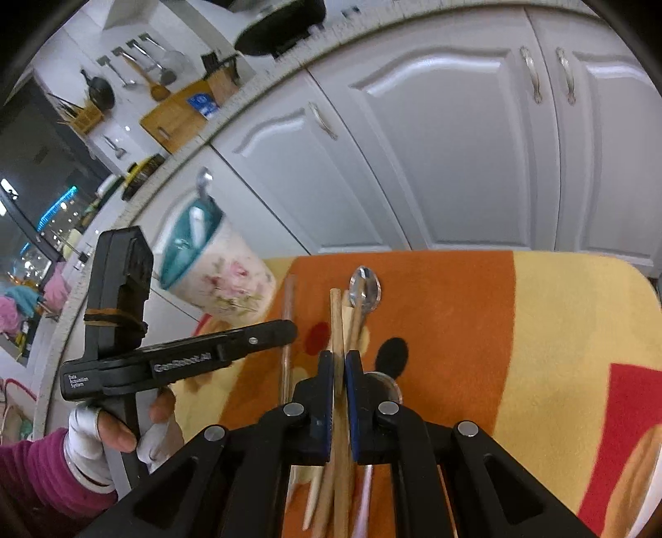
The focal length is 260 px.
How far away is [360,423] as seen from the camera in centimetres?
7.4

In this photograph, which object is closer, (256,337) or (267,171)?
(256,337)

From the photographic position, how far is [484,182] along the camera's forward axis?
444mm

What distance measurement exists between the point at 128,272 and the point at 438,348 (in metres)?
0.21

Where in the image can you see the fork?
(288,302)

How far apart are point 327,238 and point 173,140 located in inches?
30.52

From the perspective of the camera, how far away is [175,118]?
0.72 metres

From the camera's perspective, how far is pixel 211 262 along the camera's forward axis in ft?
0.78

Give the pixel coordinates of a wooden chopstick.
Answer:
(337, 322)

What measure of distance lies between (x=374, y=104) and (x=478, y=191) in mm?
293

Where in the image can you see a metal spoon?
(368, 292)

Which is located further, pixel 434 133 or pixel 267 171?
pixel 267 171

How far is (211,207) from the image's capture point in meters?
0.25

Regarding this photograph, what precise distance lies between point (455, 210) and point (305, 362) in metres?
0.53

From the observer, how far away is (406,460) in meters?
0.06

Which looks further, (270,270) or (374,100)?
(374,100)

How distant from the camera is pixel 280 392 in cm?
21.8

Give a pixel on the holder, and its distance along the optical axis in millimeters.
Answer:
(214, 273), 244 millimeters

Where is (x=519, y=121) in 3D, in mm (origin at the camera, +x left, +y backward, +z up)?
(-333, -285, 308)

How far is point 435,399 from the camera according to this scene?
0.15 meters

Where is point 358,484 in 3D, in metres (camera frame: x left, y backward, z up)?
(-0.017, -0.142, -0.133)
